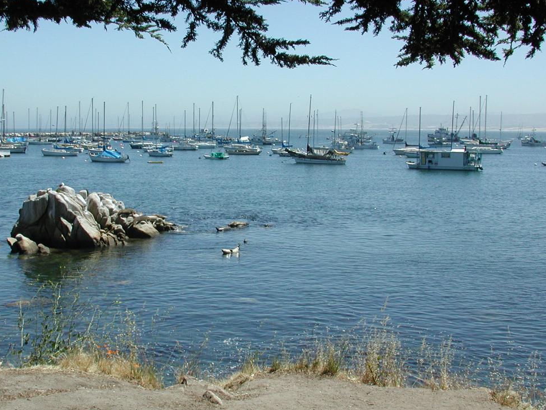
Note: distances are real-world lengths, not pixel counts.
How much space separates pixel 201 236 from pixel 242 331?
17.7 metres

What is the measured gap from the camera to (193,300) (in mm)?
20422

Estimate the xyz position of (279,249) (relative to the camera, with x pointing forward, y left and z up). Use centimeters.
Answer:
(3033, -29, -199)

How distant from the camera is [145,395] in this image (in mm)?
8090

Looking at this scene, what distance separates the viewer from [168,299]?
20.7 metres

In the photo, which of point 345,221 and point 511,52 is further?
point 345,221

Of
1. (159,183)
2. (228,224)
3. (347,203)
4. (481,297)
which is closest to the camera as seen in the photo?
(481,297)

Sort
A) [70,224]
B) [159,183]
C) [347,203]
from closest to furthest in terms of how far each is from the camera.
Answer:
1. [70,224]
2. [347,203]
3. [159,183]

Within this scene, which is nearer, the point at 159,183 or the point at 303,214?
the point at 303,214

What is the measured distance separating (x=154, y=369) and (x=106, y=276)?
13.5 m

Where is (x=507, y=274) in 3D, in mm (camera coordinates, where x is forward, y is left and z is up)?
(26061, -8981, -2656)

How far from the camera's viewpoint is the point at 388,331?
55.7 feet

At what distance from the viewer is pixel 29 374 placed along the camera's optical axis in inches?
333

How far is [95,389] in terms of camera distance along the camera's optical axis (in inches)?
316

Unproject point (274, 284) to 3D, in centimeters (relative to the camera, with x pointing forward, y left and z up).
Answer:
(2286, -6, -270)

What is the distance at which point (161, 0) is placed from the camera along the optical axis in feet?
21.3

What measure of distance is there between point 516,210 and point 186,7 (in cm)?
4682

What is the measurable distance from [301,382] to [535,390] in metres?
4.02

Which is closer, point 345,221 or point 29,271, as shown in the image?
point 29,271

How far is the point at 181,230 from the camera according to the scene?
3582cm

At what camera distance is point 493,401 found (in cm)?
950

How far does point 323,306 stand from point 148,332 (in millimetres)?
5599

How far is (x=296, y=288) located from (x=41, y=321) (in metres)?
8.57
